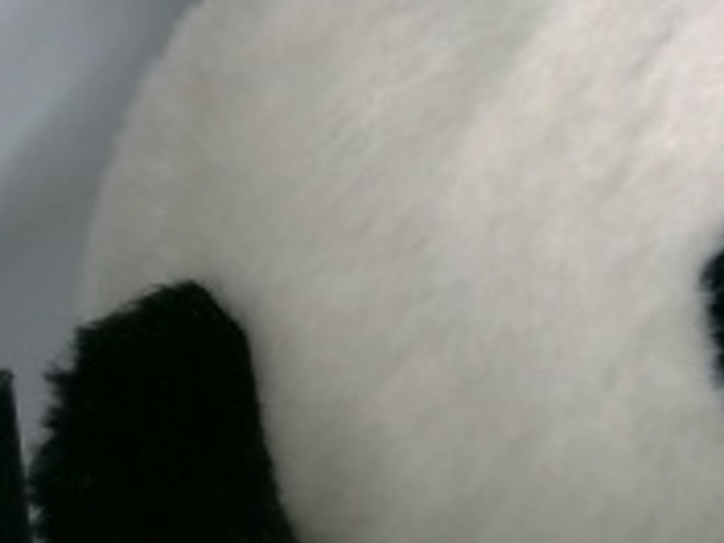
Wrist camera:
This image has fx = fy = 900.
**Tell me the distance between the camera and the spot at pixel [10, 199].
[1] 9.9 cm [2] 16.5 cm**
2

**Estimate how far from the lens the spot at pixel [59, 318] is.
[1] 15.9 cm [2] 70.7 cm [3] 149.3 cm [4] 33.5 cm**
1

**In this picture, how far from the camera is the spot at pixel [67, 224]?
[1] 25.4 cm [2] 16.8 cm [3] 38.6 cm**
2

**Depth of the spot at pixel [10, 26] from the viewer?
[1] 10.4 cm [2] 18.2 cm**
2

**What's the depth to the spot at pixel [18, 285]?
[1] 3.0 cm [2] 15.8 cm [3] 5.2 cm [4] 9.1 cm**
2

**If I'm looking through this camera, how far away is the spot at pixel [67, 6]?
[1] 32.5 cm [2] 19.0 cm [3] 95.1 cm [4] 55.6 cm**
2

